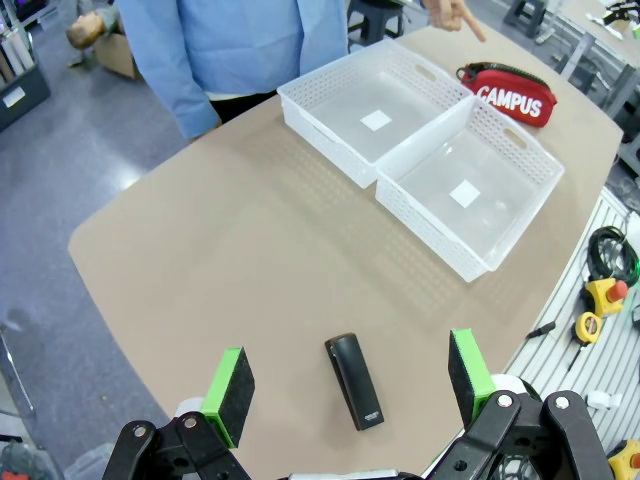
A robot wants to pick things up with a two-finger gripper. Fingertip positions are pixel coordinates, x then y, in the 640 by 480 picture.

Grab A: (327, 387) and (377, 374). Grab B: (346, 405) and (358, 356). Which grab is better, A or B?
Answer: A

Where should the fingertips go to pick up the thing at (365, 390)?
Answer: [[332, 388], [373, 375]]

